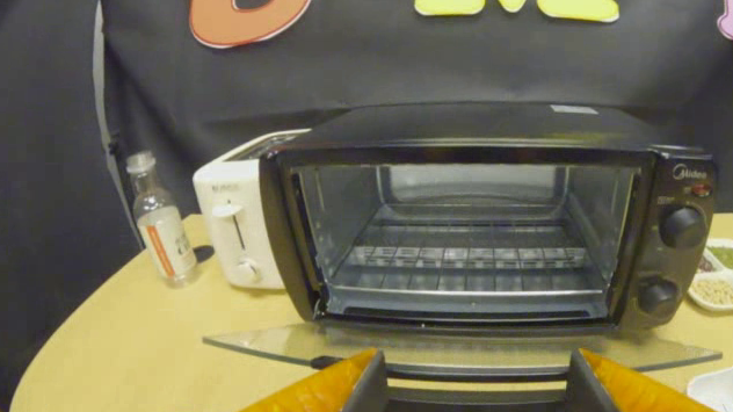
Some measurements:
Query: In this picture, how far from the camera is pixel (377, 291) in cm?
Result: ~32.6 centimetres
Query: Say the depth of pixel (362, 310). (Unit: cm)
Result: ~32.3 centimetres
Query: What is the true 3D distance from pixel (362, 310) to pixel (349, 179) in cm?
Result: ~15.1 centimetres
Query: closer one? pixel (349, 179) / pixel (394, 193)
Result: pixel (349, 179)
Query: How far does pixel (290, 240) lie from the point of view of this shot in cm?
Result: ~29.6 centimetres
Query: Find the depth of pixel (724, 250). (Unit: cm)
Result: ~31.5 centimetres
